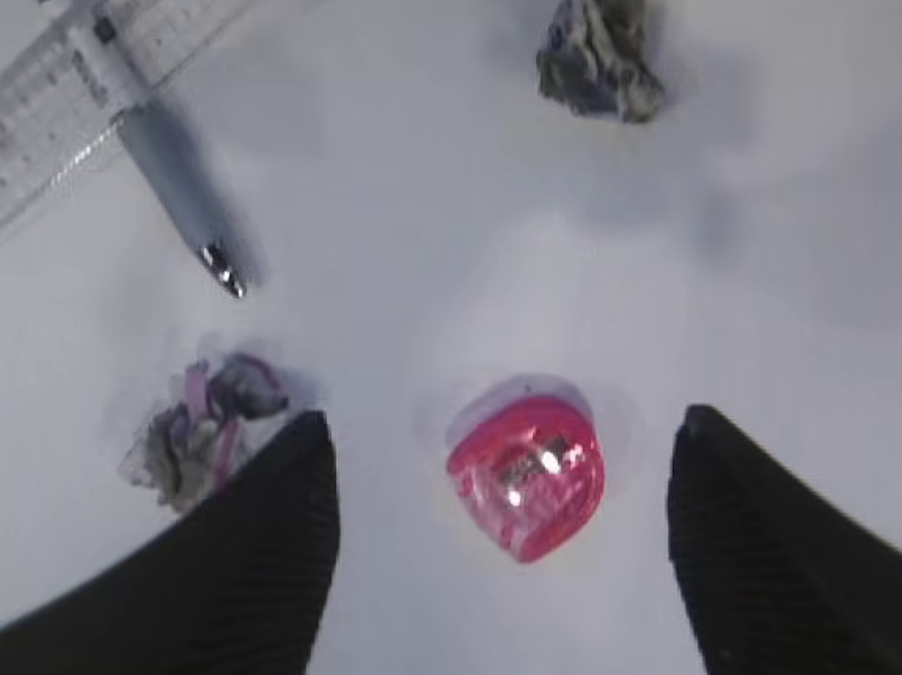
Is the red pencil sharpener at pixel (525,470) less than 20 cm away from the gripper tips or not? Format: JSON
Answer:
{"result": true}
